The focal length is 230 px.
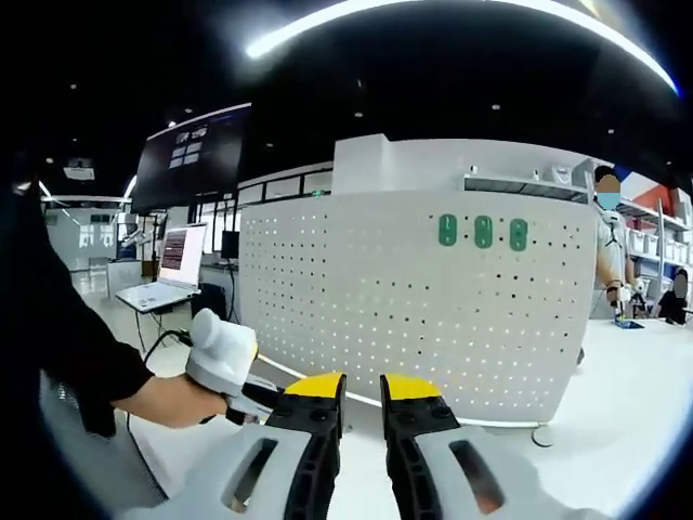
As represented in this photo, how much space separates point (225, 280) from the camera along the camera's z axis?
2.329 meters

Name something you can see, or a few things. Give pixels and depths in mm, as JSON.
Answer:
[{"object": "plate", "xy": [433, 314], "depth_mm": 317}]

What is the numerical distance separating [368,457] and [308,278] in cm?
32.0

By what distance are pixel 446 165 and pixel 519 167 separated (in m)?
0.959

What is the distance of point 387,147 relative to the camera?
2768 mm

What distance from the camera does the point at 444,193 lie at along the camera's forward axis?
0.300m

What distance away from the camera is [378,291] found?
0.355 meters

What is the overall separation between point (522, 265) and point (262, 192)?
523.1cm

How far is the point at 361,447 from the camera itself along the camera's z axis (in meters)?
0.255

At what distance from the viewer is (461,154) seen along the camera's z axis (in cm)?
242.3

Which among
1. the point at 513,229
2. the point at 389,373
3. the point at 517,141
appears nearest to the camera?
the point at 513,229

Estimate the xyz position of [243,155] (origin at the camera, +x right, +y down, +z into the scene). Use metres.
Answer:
(-0.366, -0.351, 0.603)

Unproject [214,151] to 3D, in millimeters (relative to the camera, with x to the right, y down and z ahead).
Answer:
(-474, -380, 581)

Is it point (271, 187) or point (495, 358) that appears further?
point (271, 187)

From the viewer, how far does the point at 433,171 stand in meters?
2.586

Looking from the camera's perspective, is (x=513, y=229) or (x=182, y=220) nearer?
(x=513, y=229)

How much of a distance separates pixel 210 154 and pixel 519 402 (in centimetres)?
101.2

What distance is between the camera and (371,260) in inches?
14.03
